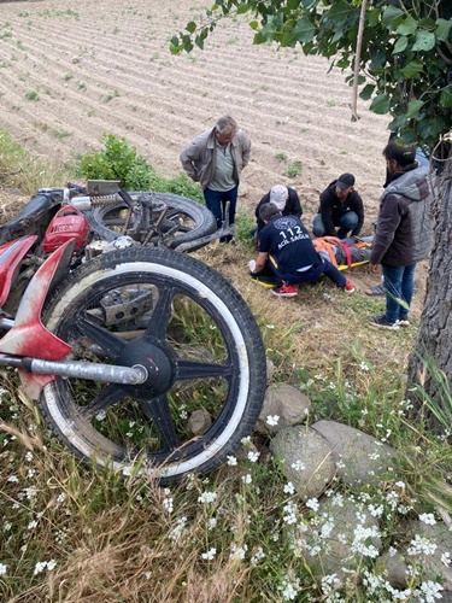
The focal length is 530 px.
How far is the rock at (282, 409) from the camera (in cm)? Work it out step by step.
Opposite edges: (285, 383), (270, 435)
Actual size: about 26.2 cm
Size in the image = sqrt((285 - 270)^2 + (435 - 383)^2) = 54 px
Distance = focal length * actual size / size in the image = 530 * 26.2 / 54 = 257.1 cm
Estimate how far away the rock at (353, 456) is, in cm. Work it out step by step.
Opposite edges: (311, 426), (391, 464)
Actual size: about 39.1 cm
Size in the image = sqrt((391 - 311)^2 + (464 - 426)^2) = 89 px
Distance = focal length * actual size / size in the image = 530 * 39.1 / 89 = 232.8 cm
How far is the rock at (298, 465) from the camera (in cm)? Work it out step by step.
Opposite edges: (281, 429), (321, 495)
Actual size: about 33.4 cm
Size in the image = sqrt((321 - 281)^2 + (495 - 429)^2) = 77 px
Distance = focal length * actual size / size in the image = 530 * 33.4 / 77 = 229.9 cm
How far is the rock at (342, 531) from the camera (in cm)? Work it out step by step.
Opposite edges: (338, 495), (338, 577)
Actual size: about 31.2 cm
Size in the image = 577 - 495 = 82 px
Distance = focal length * actual size / size in the image = 530 * 31.2 / 82 = 201.7 cm
